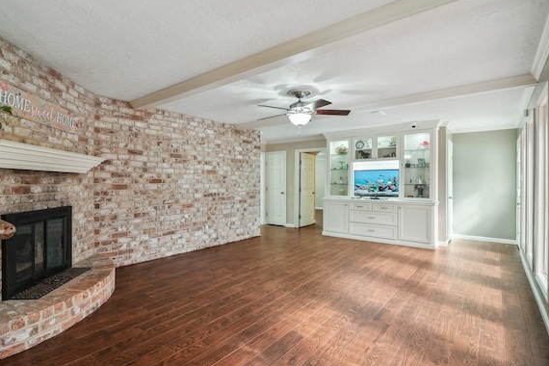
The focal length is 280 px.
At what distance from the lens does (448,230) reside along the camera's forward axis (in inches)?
228

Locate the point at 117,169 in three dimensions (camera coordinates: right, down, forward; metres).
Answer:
(-2.29, -0.19, 3.93)

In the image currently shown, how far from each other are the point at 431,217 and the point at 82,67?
579cm

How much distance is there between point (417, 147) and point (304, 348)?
4804mm

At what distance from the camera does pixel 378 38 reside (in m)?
2.28

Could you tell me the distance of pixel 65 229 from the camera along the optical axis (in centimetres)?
298

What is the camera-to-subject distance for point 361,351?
2126mm

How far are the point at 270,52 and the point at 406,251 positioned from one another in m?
4.31

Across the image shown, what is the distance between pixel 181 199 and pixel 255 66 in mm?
2982

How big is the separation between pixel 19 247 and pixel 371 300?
134 inches

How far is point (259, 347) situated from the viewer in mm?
2122

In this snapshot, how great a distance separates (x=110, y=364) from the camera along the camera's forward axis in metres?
1.87

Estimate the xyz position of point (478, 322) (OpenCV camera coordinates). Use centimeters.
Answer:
(183, 126, 261)

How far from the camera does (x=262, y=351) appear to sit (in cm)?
208

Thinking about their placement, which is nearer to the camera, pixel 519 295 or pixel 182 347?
pixel 182 347

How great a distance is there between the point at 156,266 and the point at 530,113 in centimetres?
558

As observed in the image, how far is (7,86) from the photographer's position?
7.21 feet

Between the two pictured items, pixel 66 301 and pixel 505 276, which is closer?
pixel 66 301

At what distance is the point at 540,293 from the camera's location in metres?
2.93

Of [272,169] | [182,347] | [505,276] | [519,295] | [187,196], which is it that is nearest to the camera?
[182,347]

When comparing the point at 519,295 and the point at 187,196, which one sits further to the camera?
the point at 187,196

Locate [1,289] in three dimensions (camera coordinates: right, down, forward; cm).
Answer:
(-222, 86, 217)

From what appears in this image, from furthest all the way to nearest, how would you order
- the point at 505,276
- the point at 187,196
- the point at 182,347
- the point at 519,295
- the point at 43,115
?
the point at 187,196, the point at 505,276, the point at 519,295, the point at 43,115, the point at 182,347
